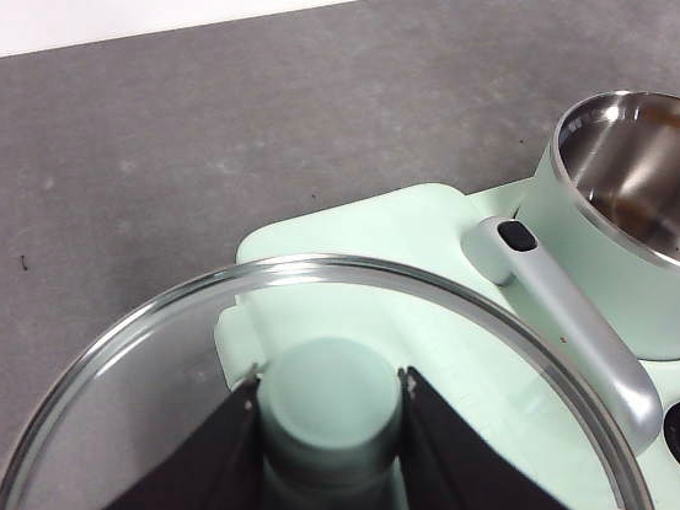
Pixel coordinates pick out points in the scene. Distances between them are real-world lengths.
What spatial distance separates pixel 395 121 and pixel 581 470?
452 millimetres

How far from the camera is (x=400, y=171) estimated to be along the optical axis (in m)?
0.515

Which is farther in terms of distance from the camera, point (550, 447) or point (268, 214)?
point (268, 214)

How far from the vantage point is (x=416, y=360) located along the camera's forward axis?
0.176m

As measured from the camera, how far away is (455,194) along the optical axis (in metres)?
0.382

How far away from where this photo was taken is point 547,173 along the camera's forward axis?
0.340 metres

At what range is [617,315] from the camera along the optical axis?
0.331m

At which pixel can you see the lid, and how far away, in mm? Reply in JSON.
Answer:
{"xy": [164, 368], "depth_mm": 163}

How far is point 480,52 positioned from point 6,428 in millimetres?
586

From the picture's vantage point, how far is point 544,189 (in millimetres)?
341

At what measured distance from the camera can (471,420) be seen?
16.6 cm

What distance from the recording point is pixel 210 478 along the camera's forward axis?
8.0cm

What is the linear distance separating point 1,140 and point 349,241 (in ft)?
1.148

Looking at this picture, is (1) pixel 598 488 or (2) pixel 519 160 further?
(2) pixel 519 160

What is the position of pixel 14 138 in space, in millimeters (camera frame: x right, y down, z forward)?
(-290, -104, 496)

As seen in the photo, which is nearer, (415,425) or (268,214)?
(415,425)

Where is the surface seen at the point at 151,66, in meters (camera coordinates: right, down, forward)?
(-0.194, -0.195, 0.577)

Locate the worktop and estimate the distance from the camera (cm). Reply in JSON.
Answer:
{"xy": [237, 122], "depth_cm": 53.8}

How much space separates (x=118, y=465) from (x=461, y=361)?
0.335ft
